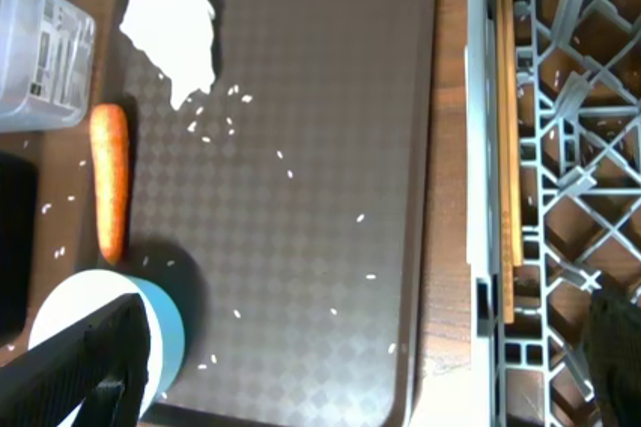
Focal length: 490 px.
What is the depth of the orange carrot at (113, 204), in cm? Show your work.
Real size ≈ 13.5 cm
Edges: (106, 103), (118, 261)
Apparent size = √((118 − 106)² + (261 − 103)²) = 158 px
Depth = focal length × real size ÷ apparent size = 490 × 13.5 ÷ 158 = 41.9 cm
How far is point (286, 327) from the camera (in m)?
0.371
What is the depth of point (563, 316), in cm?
32.2
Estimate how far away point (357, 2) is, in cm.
40.2
